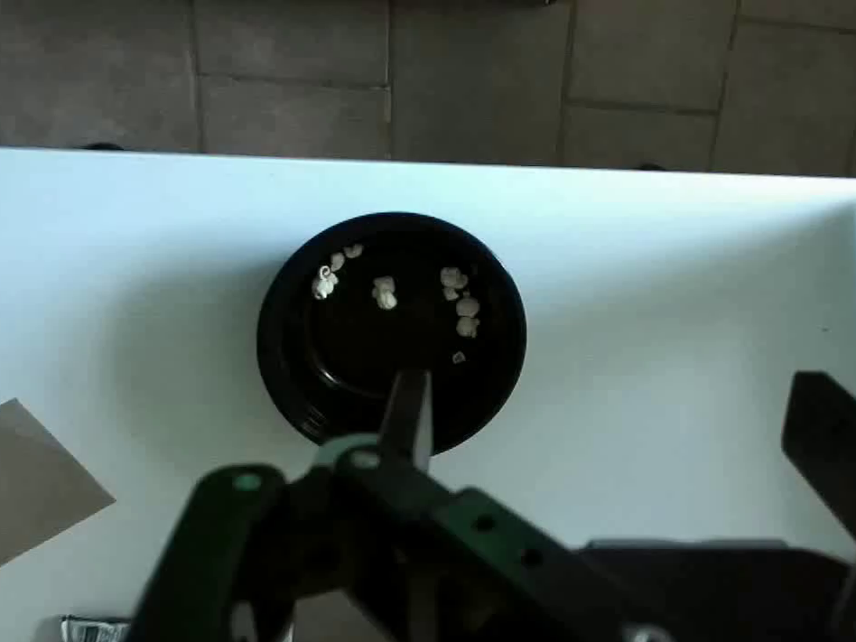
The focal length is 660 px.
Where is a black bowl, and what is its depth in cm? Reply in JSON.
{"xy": [339, 344], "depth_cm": 48.8}
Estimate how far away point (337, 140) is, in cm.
111.6
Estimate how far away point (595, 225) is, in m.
0.497
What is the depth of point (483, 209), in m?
0.477
